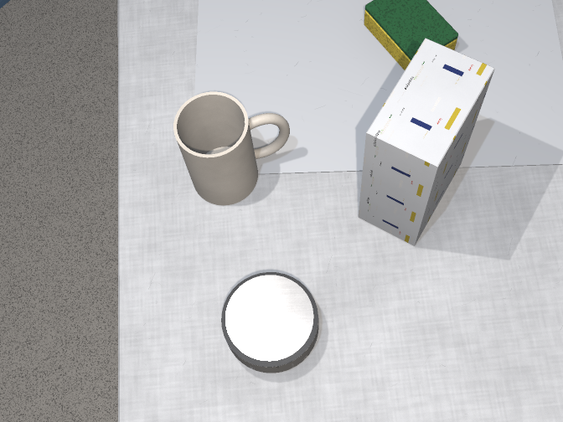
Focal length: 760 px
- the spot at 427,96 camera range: 586 mm.
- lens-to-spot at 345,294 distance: 703 mm.
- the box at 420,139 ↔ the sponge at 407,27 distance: 242 mm.
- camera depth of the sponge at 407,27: 773 mm.
